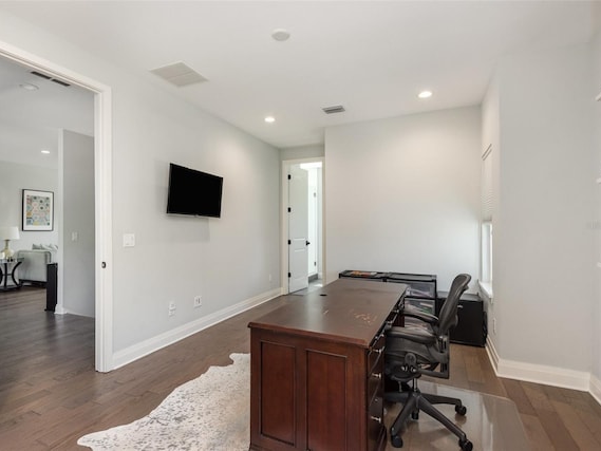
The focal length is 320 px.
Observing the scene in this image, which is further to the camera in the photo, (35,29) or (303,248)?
(303,248)

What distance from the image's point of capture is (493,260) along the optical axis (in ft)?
9.70

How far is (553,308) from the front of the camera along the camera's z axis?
8.70 feet

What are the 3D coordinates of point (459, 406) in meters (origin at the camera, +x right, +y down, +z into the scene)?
(1.07, 1.22, 2.17)

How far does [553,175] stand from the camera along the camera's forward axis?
104 inches

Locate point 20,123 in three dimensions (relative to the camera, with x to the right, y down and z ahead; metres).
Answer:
(-3.92, -1.43, 4.23)

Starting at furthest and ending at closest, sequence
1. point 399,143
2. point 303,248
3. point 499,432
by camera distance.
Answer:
point 303,248, point 399,143, point 499,432

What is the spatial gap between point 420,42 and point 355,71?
2.03 feet

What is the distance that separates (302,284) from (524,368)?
4027 millimetres

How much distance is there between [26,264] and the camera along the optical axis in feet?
21.1

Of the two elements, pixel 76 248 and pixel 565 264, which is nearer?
pixel 565 264

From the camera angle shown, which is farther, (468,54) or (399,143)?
(399,143)

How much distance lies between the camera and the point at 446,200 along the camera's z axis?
408 centimetres

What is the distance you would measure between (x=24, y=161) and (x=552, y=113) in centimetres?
897

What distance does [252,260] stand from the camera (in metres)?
5.01

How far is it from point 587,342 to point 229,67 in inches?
147

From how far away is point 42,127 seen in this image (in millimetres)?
4376

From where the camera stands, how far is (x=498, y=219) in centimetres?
290

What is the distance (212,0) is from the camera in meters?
1.99

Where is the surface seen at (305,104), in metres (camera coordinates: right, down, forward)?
(0.06, -1.44, 3.75)

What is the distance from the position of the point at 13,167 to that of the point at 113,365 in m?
6.52

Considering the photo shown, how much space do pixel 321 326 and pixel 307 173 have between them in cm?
537

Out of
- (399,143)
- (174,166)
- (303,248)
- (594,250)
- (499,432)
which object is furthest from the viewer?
(303,248)
